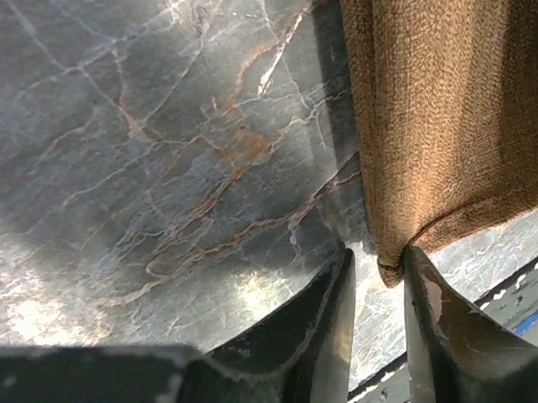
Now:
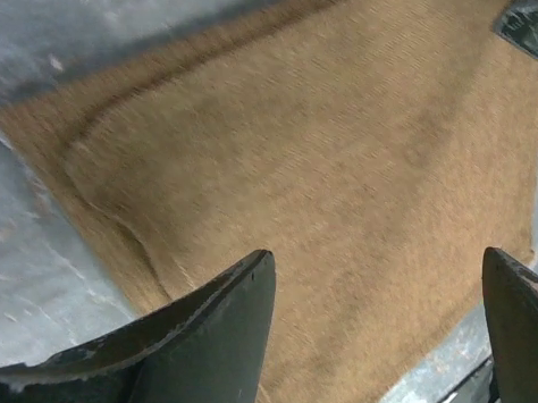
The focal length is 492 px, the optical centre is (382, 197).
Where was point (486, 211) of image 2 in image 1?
out of view
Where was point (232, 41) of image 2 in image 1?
out of view
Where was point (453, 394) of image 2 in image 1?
out of view
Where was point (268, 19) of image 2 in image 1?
out of view
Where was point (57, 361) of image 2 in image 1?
on the gripper
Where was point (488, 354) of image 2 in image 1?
out of view
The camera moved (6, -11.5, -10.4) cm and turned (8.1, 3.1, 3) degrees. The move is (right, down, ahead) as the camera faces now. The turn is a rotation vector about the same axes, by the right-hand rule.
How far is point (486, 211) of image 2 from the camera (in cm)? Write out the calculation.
In image 1: out of view, so can't triangulate
Depth ≈ 30.6 cm
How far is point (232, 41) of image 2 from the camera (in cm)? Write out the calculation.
In image 1: out of view, so can't triangulate
Depth ≈ 15.0 cm
